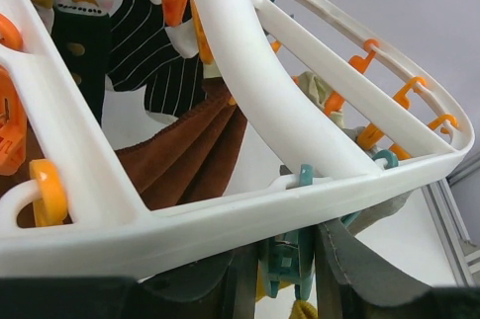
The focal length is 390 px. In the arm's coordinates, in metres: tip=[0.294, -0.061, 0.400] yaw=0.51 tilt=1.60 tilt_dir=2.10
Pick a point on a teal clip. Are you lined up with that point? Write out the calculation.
Teal clip: pixel (293, 245)
Spot straight below the gripper: (285, 212)
Offset right in the picture ≈ -0.003 m
Offset up in the picture ≈ -0.021 m
Picture right, in the arm's axes = (cos(yaw), sin(yaw)) = (cos(0.51), sin(0.51)) = (0.873, 0.488)
Picture up, in the arm's axes = (-sin(yaw), cos(yaw)) = (-0.488, 0.873)
Move = offset right · picture right + offset up · picture up = -0.003 · (0.873, 0.488) + (-0.021) · (-0.488, 0.873) = (0.008, -0.020) m
Target = tip + move = (0.294, -0.061) + (0.008, -0.020) = (0.302, -0.081) m
Distance to move = √(0.008² + (-0.020)²) = 0.022 m
Lined up (within 0.02 m)? 0.022 ≥ 0.02, so no
